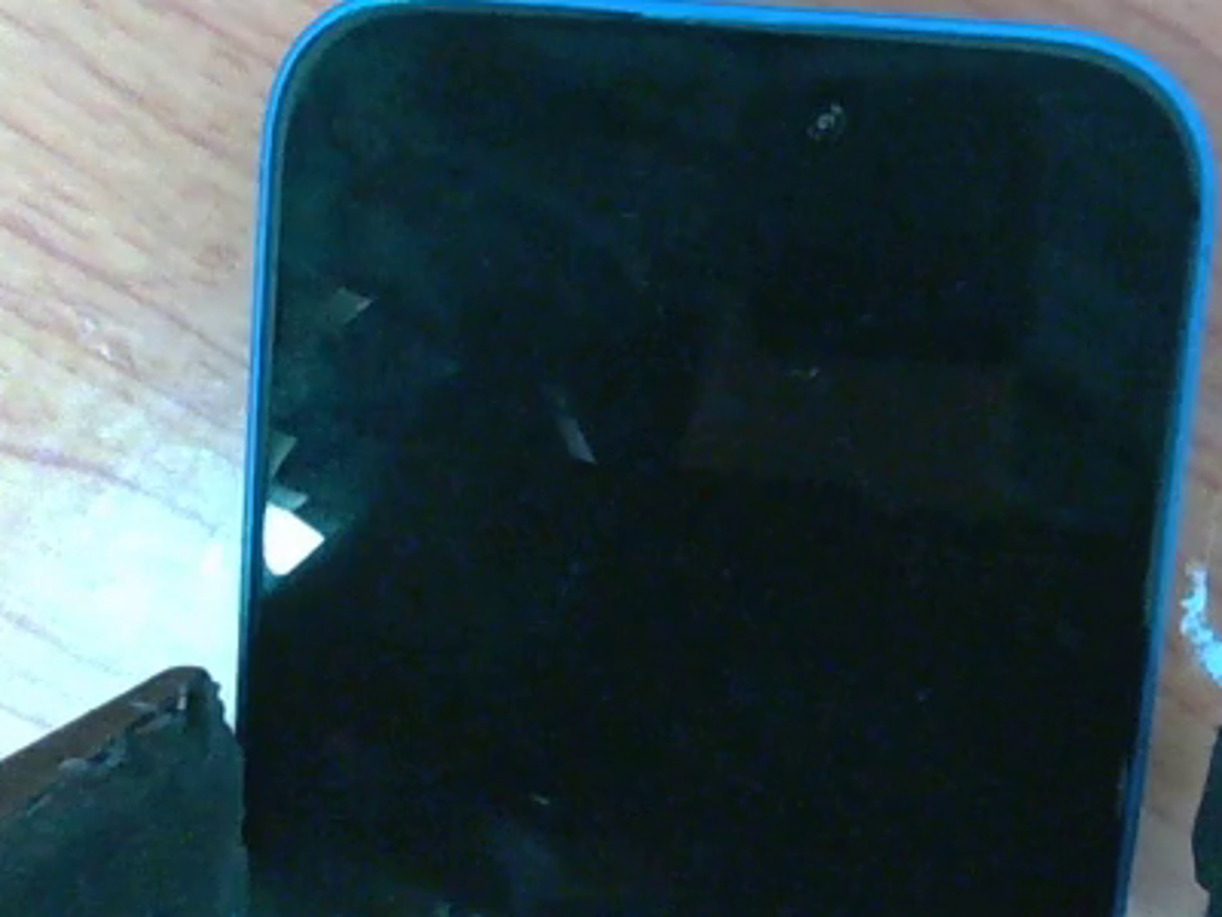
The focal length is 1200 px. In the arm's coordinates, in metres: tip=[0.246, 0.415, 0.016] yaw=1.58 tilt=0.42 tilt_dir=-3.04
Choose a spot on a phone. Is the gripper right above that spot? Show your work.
Phone: at (722, 377)
Where the gripper would land: (729, 731)
Gap right in the picture: about -0.001 m
Gap up in the picture: about 0.029 m
Picture right, in the arm's axes = (cos(yaw), sin(yaw)) = (cos(1.58), sin(1.58)) = (-0.009, 1.000)
Picture up, in the arm's axes = (-sin(yaw), cos(yaw)) = (-1.000, -0.009)
Move = gap right * picture right + gap up * picture up = -0.001 * (-0.009, 1.000) + 0.029 * (-1.000, -0.009) = (-0.029, -0.001) m
New position = tip + move = (0.246, 0.415) + (-0.029, -0.001) = (0.217, 0.414) m
Length of the move = sqrt((-0.029)^2 + (-0.001)^2) = 0.029 m
Lined up (within 0.02 m)? 0.029 >= 0.02, so no
